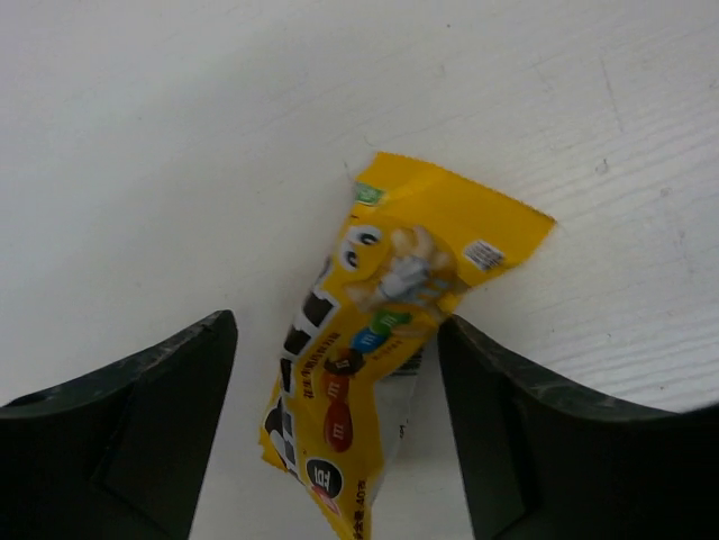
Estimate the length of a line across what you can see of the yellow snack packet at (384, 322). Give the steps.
Physical size: about 10.6 cm
Edge pixels: (294, 476), (468, 180)
Size in pixels = sqrt((468 - 294)^2 + (476 - 180)^2) = 343 px
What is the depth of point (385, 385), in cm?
14.2
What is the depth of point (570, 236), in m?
0.14
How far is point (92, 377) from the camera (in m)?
0.09
